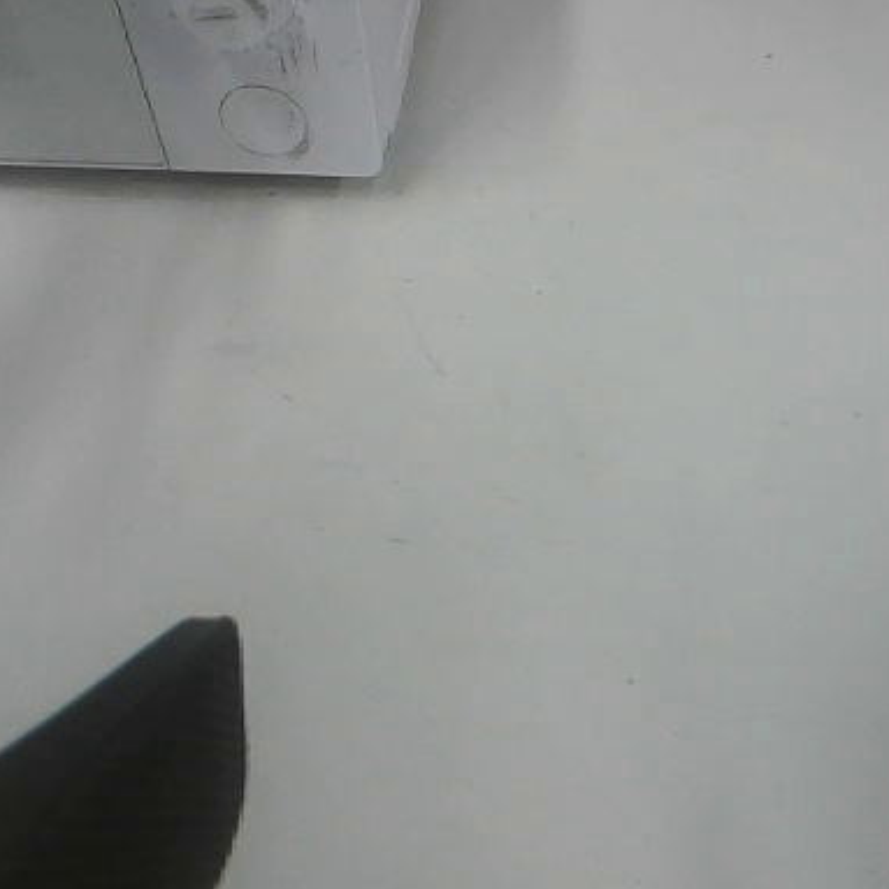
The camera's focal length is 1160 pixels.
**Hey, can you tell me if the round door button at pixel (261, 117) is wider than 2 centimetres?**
yes

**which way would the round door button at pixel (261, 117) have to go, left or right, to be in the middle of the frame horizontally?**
right

